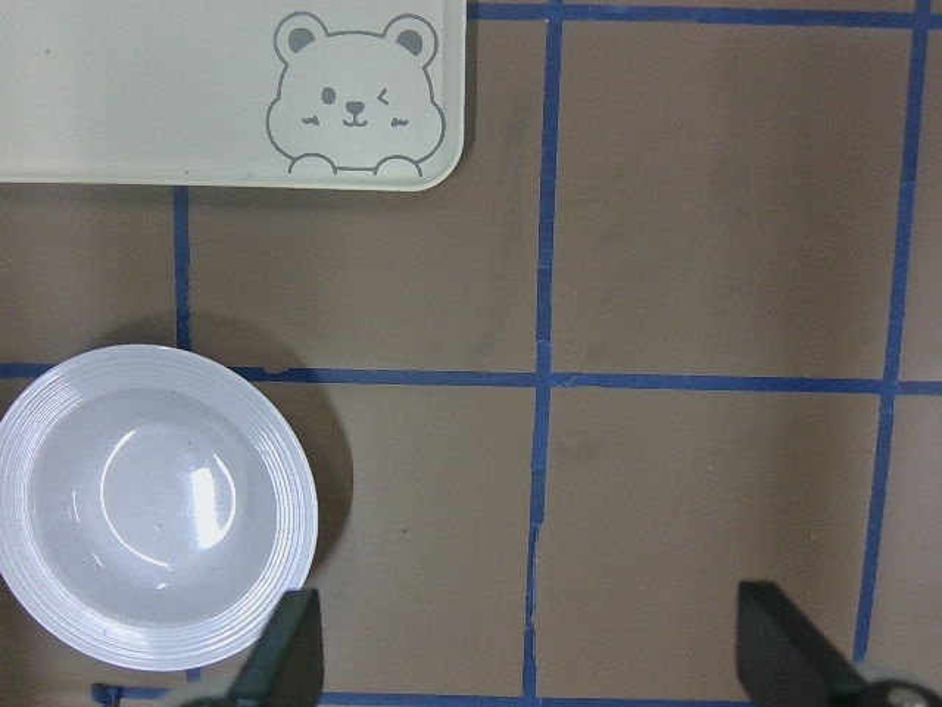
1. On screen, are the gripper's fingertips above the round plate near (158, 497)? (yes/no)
no
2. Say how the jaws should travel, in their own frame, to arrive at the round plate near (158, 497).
233 mm left, 71 mm down and 310 mm forward
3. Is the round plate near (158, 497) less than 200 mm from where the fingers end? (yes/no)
no
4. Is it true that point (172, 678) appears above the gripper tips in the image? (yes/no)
no
